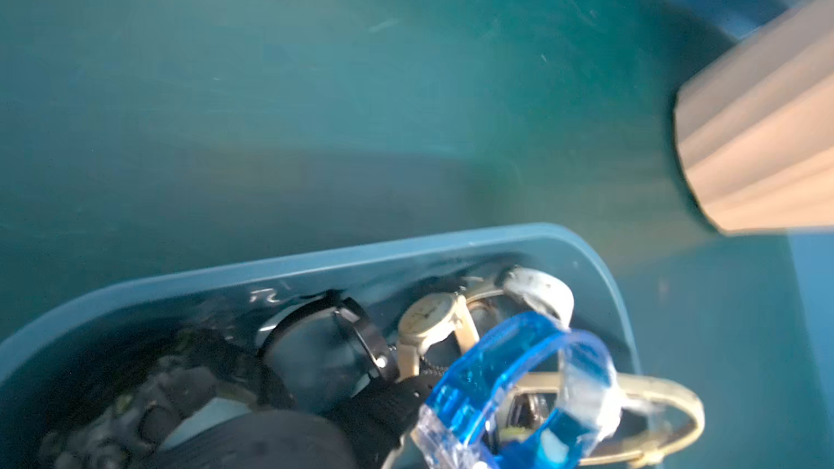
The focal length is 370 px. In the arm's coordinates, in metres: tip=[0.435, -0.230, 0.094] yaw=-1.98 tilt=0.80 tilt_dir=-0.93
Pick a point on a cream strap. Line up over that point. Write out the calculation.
Cream strap: pixel (643, 449)
Where the gripper would land: (356, 457)
Error right in the picture ≈ 0.141 m
Error up in the picture ≈ -0.017 m (as if seen from straight overhead; perspective puts the point's pixel above the landing spot)
Picture right, in the arm's axes = (cos(yaw), sin(yaw)) = (cos(-1.98), sin(-1.98)) = (-0.398, -0.917)
Picture up, in the arm's axes = (-sin(yaw), cos(yaw)) = (0.917, -0.398)
Move = error right × picture right + error up × picture up = 0.141 × (-0.398, -0.917) + (-0.017) × (0.917, -0.398) = (-0.072, -0.123) m
Goal = tip + move = (0.435, -0.230) + (-0.072, -0.123) = (0.363, -0.353) m
Length of the move = √((-0.072)² + (-0.123)²) = 0.143 m
Lined up before moving (within 0.02 m)? 0.143 ≥ 0.02, so no
